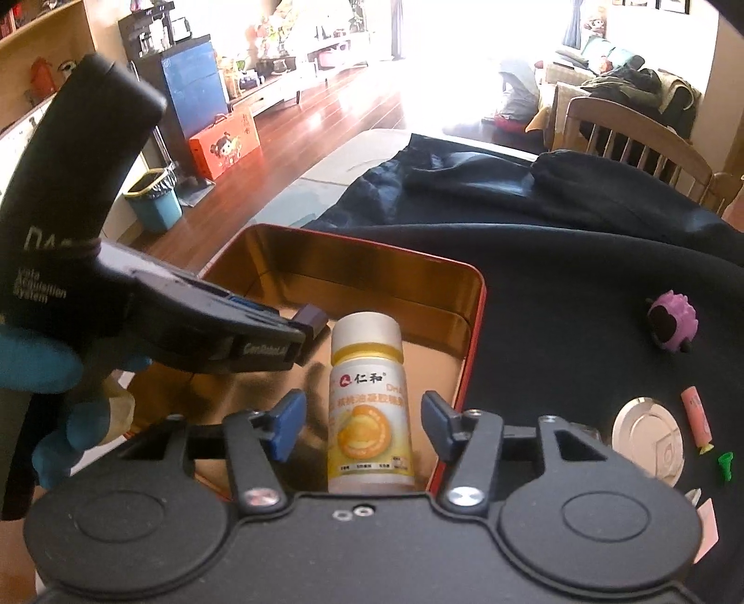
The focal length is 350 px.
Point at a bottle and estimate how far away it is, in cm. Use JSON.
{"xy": [370, 458], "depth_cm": 15.8}
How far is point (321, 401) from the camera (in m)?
0.233
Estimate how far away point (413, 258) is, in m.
0.229
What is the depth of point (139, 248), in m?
1.570
